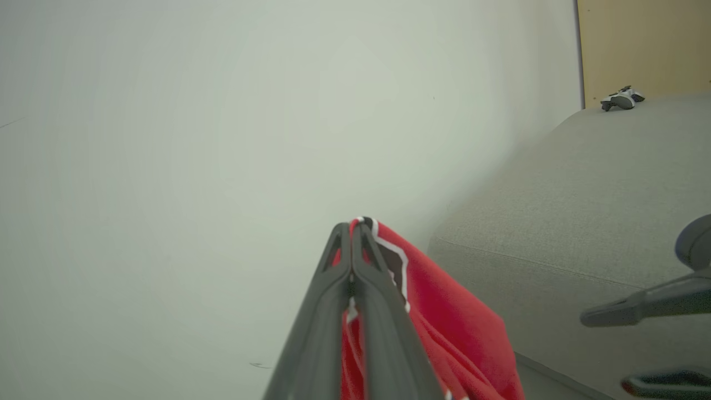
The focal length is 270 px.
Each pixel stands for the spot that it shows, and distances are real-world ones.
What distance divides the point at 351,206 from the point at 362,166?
0.13 meters

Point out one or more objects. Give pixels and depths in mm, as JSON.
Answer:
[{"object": "seat", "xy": [582, 194], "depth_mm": 538}]

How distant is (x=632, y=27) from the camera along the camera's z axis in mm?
1476

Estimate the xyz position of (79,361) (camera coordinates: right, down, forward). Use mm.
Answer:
(-561, 307, 508)

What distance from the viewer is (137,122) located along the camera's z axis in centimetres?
52.0

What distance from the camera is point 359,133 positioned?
0.79 m

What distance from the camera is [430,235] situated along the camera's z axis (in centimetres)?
101.2

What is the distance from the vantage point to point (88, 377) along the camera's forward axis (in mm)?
518

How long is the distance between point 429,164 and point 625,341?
702 mm

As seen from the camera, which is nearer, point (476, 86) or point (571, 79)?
point (476, 86)

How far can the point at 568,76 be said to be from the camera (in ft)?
4.94

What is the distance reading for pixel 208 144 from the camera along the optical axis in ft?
1.95

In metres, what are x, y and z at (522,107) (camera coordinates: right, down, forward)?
(0.803, -0.498, 1.265)

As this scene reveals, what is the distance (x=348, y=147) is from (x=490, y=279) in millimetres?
497

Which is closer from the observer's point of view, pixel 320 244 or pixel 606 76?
pixel 320 244

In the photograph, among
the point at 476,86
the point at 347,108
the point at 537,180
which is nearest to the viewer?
the point at 537,180

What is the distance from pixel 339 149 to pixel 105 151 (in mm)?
514

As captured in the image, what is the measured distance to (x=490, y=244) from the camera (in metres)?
0.55
